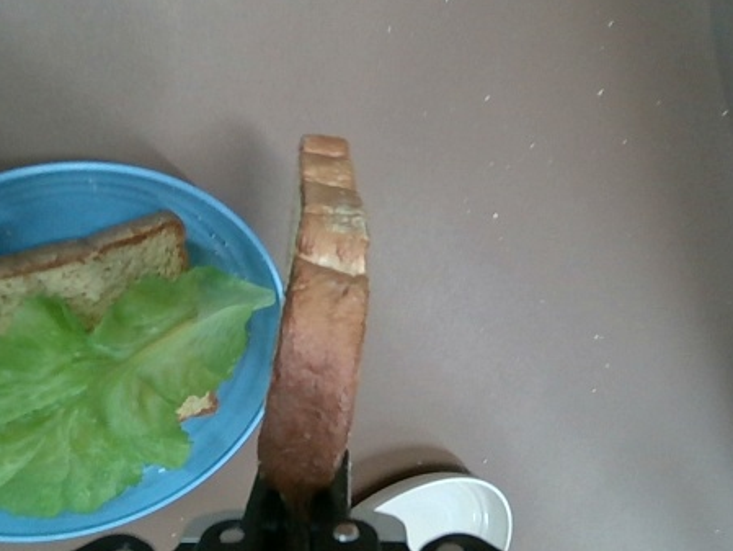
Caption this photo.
A robot gripper holds a slice of bread beside a blue plate with lettuce and bread on it.

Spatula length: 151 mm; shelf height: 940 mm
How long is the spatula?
151 mm

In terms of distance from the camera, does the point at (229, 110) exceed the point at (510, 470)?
No.

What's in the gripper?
The gripper is holding a slice of bread, seen edge-on.

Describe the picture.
A gripper holds a bread slice upright over a greyish-brown surface, with a blue plate of bread and lettuce on the left, a small white dish at the bottom, and a few crumbs scattered about.

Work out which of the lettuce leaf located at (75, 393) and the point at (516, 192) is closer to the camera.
Going with the lettuce leaf located at (75, 393).

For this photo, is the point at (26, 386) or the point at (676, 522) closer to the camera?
The point at (26, 386) is the nearer one.

